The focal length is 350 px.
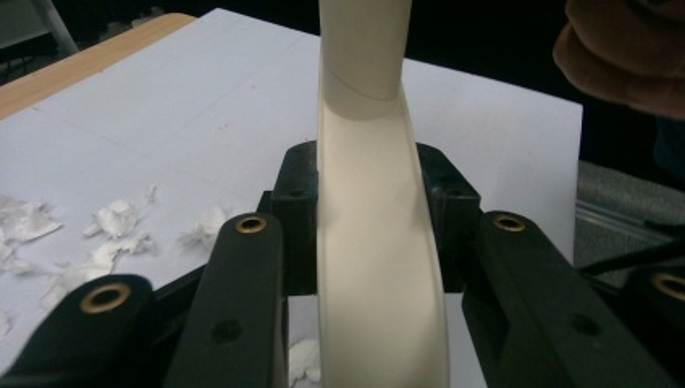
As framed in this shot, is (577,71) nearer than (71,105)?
Yes

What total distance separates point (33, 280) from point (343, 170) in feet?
0.785

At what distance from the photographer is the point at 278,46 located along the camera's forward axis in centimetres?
45.1

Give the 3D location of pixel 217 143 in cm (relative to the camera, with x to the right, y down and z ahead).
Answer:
(-11.4, -4.7, 31.8)

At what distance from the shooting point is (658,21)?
11.0 cm

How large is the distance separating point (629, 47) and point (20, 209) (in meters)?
0.367

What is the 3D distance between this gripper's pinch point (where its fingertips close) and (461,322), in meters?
0.154

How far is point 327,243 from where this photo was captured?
0.282 feet

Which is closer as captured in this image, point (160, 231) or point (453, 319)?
point (453, 319)

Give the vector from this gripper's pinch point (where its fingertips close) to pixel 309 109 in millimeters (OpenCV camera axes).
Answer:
(-39, -83, 252)

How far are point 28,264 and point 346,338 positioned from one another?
0.258 m

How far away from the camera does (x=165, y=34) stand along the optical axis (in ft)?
1.615

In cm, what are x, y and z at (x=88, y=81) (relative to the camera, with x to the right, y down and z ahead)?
(-27.4, -12.1, 37.4)

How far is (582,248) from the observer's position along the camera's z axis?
1.121 metres

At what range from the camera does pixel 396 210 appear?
0.091 metres

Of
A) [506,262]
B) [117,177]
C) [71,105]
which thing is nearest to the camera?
[506,262]

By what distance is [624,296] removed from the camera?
6.7 cm

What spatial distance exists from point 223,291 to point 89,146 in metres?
0.325

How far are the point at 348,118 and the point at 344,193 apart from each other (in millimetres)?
31

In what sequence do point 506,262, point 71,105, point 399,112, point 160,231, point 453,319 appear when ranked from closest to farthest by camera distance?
point 506,262
point 399,112
point 453,319
point 160,231
point 71,105

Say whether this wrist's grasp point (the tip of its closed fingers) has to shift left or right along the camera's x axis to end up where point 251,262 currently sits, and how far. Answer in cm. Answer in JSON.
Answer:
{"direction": "left", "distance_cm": 2.2}

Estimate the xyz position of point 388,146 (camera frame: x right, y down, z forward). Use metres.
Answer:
(0.014, -0.014, 0.105)

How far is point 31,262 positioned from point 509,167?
0.371 m

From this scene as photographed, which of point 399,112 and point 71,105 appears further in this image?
point 71,105

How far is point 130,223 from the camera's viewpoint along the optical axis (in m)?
0.253

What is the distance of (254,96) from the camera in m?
0.372

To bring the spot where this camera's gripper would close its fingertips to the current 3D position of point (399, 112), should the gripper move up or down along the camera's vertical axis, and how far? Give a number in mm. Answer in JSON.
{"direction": "up", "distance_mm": 23}
